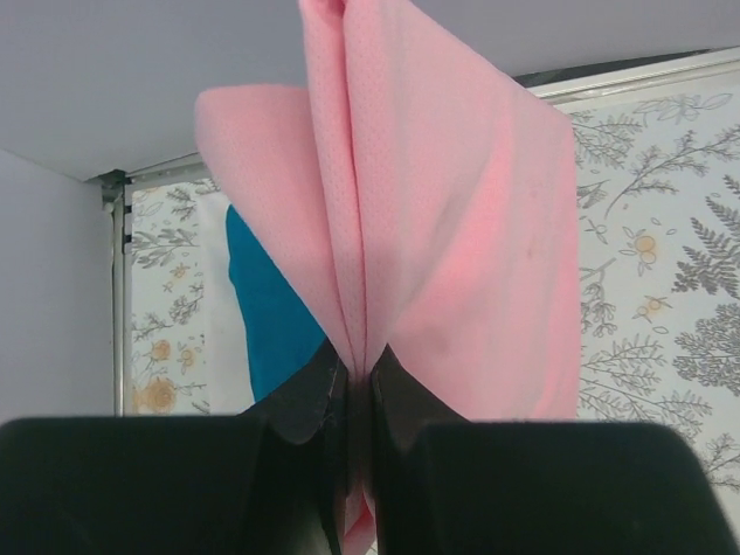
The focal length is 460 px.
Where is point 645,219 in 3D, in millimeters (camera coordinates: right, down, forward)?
(196, -42, 327)

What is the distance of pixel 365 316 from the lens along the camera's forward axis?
10.5cm

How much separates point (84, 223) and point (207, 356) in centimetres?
19.0

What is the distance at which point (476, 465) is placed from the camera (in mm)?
34

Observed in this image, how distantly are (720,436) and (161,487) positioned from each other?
370 mm

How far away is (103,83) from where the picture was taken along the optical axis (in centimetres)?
30.4

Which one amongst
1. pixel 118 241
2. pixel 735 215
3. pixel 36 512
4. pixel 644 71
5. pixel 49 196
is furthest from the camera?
pixel 118 241

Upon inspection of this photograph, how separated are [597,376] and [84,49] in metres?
0.39

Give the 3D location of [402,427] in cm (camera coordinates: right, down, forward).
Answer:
(0.5, 2.3, 7.2)

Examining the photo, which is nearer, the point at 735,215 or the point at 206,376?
the point at 735,215

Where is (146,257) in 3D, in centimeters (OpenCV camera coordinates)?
(-20.2, -1.8, 40.9)

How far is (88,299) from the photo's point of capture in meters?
0.42

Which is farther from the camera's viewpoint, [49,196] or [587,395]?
[49,196]

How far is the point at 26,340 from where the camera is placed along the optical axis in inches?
14.04

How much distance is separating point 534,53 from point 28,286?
1.423 feet

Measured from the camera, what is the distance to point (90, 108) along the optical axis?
1.082 feet

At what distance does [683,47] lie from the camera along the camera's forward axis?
33.5 cm

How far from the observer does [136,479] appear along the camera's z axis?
30 millimetres

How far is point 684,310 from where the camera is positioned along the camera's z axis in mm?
313

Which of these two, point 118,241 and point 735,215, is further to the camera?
point 118,241

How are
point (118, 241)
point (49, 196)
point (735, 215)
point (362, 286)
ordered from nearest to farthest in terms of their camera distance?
point (362, 286) < point (735, 215) < point (49, 196) < point (118, 241)

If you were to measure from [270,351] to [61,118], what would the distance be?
0.24 metres

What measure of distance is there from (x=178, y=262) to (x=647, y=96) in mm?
399
